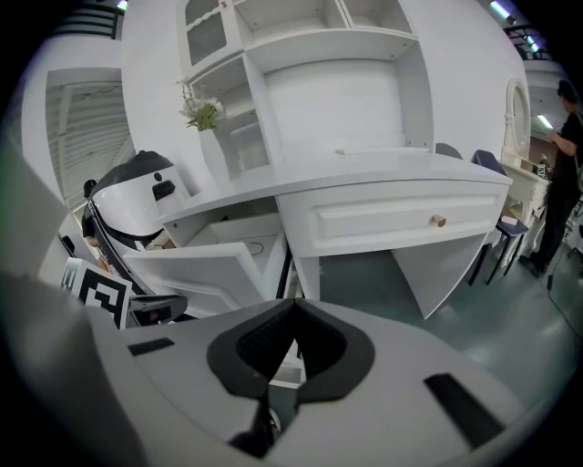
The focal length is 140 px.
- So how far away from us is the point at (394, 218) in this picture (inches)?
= 8.3
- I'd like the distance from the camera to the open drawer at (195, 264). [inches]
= 5.3
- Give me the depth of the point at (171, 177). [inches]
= 24.5
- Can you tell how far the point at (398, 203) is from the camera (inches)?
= 7.9
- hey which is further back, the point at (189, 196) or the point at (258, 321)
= point at (189, 196)
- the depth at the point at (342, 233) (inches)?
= 9.6
